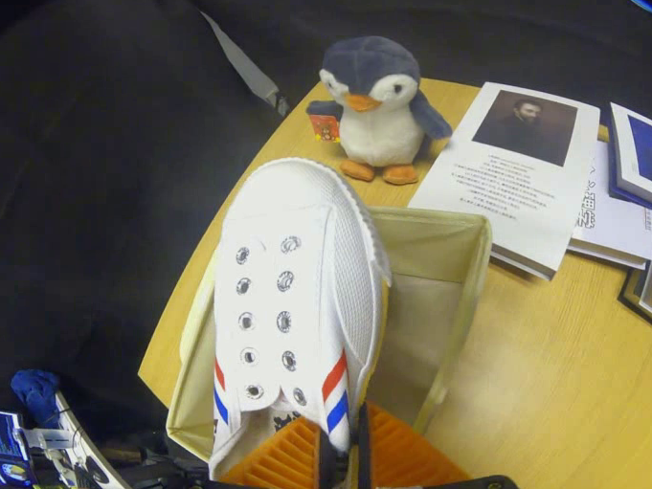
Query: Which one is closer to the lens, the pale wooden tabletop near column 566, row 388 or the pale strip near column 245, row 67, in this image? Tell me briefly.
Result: Closer: the pale wooden tabletop
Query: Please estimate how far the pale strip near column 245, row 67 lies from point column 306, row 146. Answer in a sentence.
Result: The distance is about 60.6 centimetres.
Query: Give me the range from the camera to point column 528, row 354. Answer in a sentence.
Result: The camera is 27.0 centimetres from point column 528, row 354.
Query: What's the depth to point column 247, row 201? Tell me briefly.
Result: Depth: 14.1 centimetres.
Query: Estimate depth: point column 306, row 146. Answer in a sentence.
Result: It's 53.6 centimetres away.
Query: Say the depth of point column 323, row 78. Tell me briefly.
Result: Approximately 29.6 centimetres.
